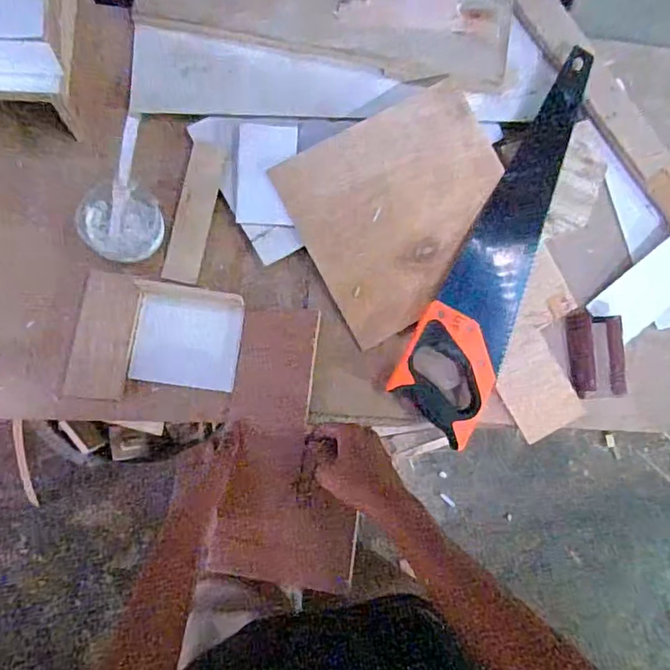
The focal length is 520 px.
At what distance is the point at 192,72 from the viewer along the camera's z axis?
0.666 meters

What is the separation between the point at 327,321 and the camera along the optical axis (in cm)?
64.1

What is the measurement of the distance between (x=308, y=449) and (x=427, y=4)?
56.8 cm

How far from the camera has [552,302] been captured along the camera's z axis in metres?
0.658

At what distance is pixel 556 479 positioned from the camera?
62.6 cm

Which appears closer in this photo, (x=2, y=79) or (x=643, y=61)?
(x=2, y=79)

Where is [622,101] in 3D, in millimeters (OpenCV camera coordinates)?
(382, -311, 696)

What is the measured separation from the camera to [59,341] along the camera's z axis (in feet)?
1.984

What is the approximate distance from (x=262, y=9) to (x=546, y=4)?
36.9 centimetres

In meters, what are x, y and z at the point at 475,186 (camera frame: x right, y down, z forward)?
(0.173, -0.183, 0.646)

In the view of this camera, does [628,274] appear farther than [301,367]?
Yes

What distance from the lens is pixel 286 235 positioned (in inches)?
25.47

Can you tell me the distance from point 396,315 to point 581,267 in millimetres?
258

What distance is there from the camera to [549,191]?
0.652 meters

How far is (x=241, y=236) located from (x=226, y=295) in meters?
0.076

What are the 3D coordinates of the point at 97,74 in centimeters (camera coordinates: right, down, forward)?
(-29.1, -31.9, 64.2)

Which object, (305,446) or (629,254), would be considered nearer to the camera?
(305,446)

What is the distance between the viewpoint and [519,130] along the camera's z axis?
26.70 inches

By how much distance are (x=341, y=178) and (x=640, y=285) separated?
422mm

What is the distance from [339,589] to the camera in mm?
570

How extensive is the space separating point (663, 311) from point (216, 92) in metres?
0.648
